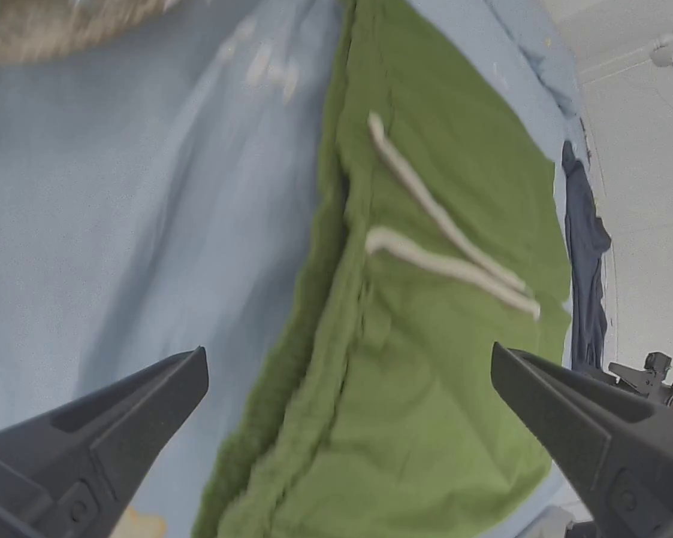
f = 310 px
the surface at column 242, row 343 range from camera - 14 cm.
the surface at column 625, row 301 range from camera - 71 cm.
the surface at column 453, row 30 range from camera - 30 cm.
